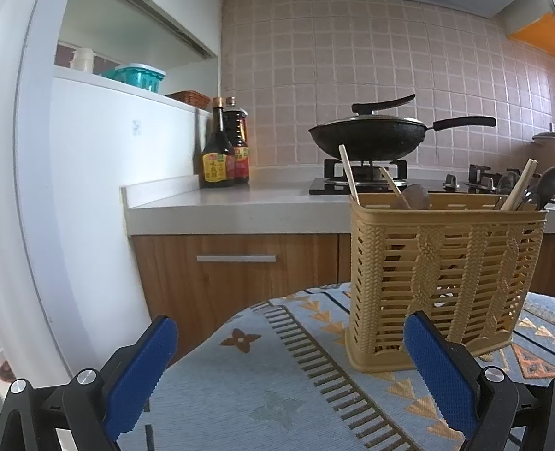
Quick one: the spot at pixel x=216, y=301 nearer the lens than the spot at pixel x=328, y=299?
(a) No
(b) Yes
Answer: a
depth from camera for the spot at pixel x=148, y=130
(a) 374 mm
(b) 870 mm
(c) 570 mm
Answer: c
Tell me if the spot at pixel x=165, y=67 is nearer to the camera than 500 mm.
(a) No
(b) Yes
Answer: a
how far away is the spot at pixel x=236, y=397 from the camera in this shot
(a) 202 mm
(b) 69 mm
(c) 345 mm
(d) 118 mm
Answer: a
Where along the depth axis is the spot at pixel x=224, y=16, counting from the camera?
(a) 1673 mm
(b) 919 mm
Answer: b
